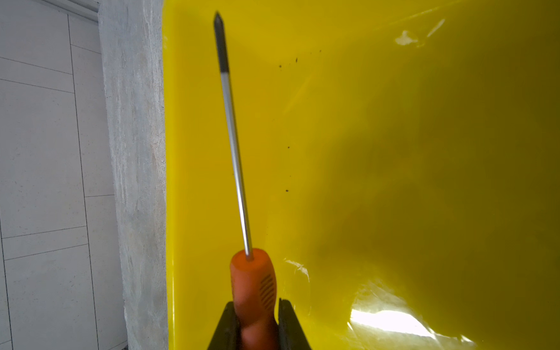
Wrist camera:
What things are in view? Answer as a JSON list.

["screwdriver", "yellow bin", "gripper fingers", "tiled floor"]

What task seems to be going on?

moving a screwdriver over a bin

Camera distance of the bright yellow rectangular plastic bin seen at x=395, y=151?

About 10.5 cm

What's the depth of the spot at x=390, y=241 in this frame?

About 11.0 cm

camera distance: the thin metal shaft seen at x=239, y=183 less than the spot at x=30, y=280? (Y/N)

Y

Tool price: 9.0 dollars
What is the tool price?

The tool price is 9.0 dollars.

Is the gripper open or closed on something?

closed on a handle

